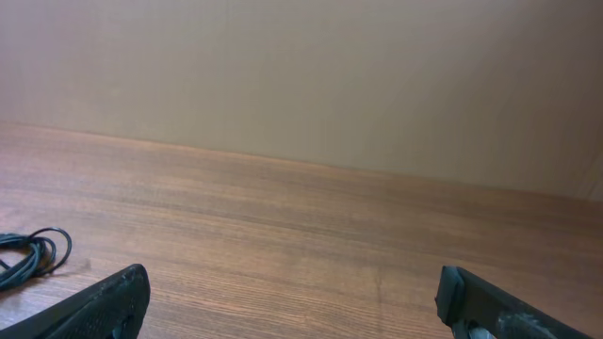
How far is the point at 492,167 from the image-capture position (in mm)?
600

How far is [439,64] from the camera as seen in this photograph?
20.97 inches

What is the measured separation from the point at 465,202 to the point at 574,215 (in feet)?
0.627

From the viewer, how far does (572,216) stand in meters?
0.535

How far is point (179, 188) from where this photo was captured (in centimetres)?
49.5

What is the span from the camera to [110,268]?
33.1cm

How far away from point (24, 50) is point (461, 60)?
2.762 ft

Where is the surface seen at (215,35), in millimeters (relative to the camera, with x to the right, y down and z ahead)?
(-152, -244, 556)

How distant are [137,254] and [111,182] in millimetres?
198

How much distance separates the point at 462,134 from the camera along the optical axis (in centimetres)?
58.0

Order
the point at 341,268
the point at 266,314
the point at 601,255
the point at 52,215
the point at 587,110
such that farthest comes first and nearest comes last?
1. the point at 587,110
2. the point at 601,255
3. the point at 52,215
4. the point at 341,268
5. the point at 266,314

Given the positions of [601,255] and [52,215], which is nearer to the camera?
[52,215]

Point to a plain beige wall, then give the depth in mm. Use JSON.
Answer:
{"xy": [301, 76], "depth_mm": 569}

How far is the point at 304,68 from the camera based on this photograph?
0.562 m

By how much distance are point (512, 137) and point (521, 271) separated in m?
0.289

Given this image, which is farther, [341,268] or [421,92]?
[421,92]

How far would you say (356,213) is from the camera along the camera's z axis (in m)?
0.479

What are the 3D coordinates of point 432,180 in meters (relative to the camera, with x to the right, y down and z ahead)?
(0.272, 0.024, 0.616)
